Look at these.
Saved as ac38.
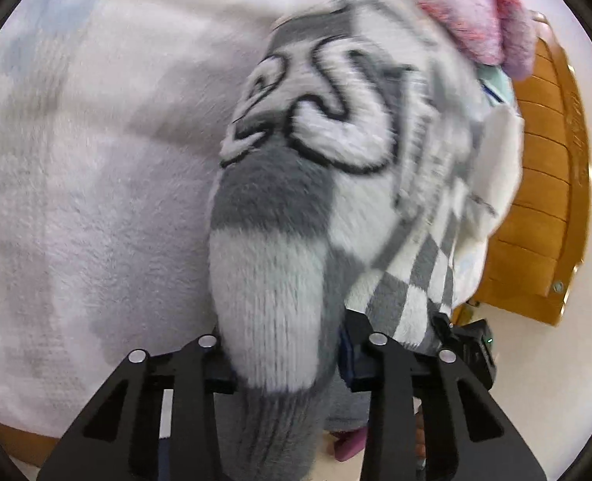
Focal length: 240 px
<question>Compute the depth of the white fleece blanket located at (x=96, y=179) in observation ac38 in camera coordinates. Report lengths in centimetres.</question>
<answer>Estimated at 9.5 centimeters.</answer>
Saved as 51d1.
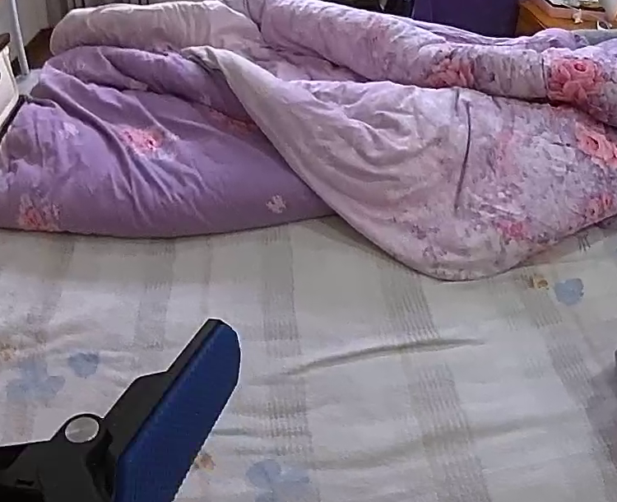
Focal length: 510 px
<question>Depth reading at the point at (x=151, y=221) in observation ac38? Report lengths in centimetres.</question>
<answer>About 12.2 centimeters from the camera.</answer>
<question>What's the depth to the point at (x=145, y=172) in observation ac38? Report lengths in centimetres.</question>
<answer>Around 11.2 centimeters.</answer>
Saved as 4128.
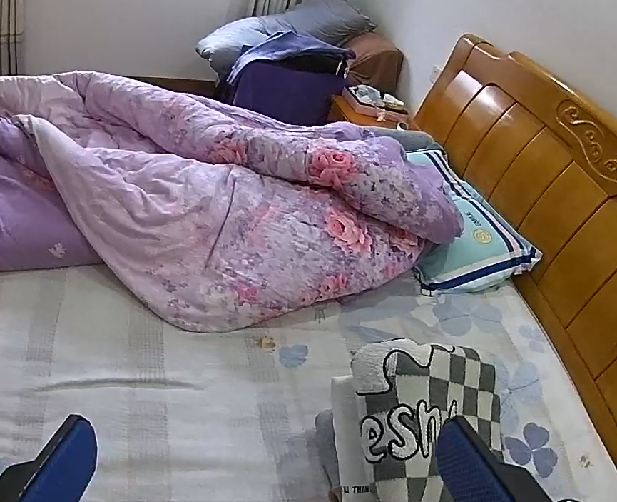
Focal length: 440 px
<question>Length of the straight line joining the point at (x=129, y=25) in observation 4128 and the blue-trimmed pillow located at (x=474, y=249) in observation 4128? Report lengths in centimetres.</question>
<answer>It's about 270.0 centimeters.</answer>
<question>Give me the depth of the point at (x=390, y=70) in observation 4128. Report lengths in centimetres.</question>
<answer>About 228.7 centimeters.</answer>
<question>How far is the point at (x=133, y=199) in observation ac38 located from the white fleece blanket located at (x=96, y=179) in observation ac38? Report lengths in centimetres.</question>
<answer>~2.7 centimeters</answer>
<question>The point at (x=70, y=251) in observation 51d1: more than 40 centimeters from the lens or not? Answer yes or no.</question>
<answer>yes</answer>
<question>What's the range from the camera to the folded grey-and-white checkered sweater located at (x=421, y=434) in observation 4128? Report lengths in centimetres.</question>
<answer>The depth is 55.6 centimeters.</answer>
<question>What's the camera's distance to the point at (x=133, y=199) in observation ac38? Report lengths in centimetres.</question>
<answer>Roughly 11.2 centimeters.</answer>
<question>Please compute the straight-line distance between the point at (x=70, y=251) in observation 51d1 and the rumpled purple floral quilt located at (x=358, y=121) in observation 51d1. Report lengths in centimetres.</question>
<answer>Just about 62.9 centimeters.</answer>
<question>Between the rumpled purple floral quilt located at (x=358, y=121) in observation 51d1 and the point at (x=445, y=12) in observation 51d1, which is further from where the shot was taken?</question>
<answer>Probably the point at (x=445, y=12) in observation 51d1.</answer>
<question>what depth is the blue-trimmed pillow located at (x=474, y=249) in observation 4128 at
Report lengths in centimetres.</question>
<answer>About 121.5 centimeters.</answer>
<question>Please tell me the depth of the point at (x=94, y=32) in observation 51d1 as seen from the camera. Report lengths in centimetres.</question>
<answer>About 125.4 centimeters from the camera.</answer>
